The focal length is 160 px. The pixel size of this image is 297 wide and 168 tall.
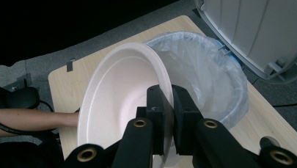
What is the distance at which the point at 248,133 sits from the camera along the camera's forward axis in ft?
1.403

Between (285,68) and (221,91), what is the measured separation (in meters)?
0.130

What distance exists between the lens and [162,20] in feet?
4.903

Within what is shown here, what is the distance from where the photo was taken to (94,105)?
209mm

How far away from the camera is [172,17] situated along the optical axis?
1.506 metres

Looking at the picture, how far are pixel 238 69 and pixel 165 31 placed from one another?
0.430 m

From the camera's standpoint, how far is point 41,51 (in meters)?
1.230

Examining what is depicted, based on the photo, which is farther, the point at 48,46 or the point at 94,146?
the point at 48,46

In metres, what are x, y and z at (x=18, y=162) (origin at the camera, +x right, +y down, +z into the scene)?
(-0.400, 0.241, 0.486)

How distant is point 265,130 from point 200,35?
0.339 metres

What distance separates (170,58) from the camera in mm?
337

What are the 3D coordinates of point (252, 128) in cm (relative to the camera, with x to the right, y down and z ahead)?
(28.7, 12.3, 43.3)

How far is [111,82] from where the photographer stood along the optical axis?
0.205 meters

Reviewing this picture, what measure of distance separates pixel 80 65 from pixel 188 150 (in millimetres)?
596

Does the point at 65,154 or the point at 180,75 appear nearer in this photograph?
the point at 180,75

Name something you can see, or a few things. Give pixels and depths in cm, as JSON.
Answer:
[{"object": "bowl", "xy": [119, 93], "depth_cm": 20.7}]

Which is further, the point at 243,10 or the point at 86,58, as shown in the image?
the point at 86,58

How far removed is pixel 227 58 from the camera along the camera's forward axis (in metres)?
0.257
